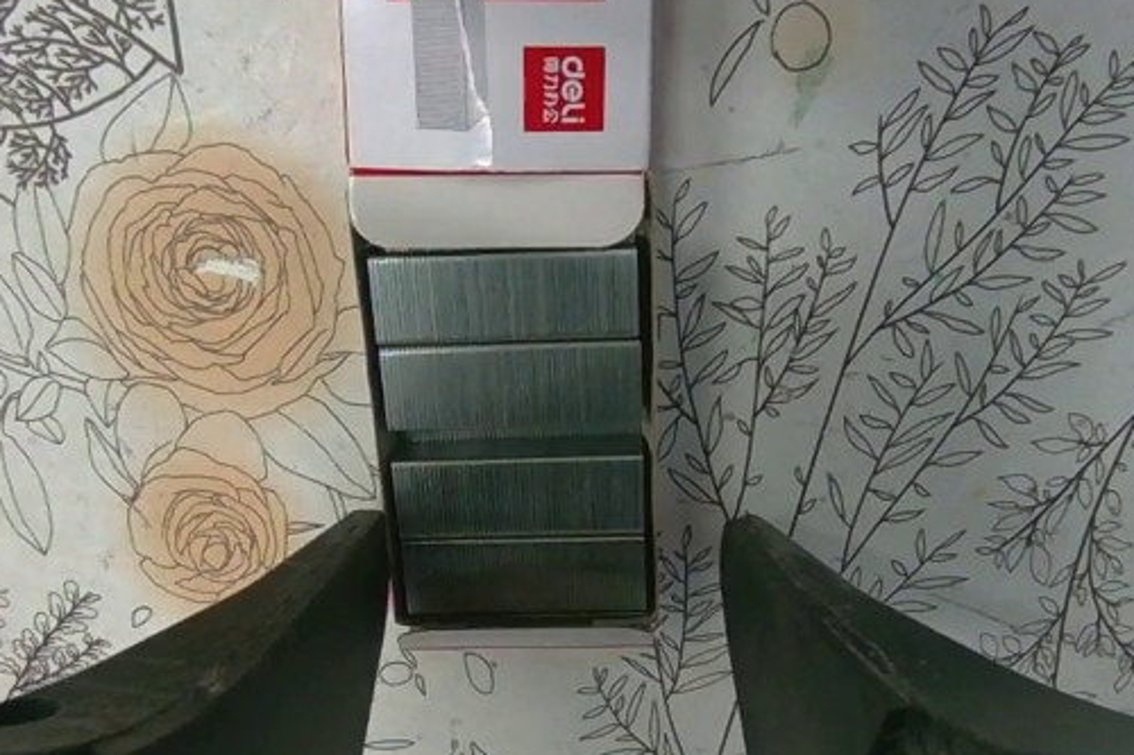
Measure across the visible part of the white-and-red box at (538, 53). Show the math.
True span ≈ 3.7 cm
Edges: (345, 53), (649, 53)
Apparent span = 649 - 345 = 304 px
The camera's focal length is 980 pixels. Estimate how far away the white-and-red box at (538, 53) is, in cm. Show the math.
Distance = focal length · true span / apparent span = 980 · 3.7 / 304 = 11.9 cm
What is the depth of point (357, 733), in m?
0.125
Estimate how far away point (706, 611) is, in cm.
15.6
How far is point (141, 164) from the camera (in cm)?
13.7
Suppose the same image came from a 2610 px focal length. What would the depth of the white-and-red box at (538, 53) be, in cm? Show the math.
Distance = focal length · true span / apparent span = 2610 · 3.7 / 304 = 31.8 cm
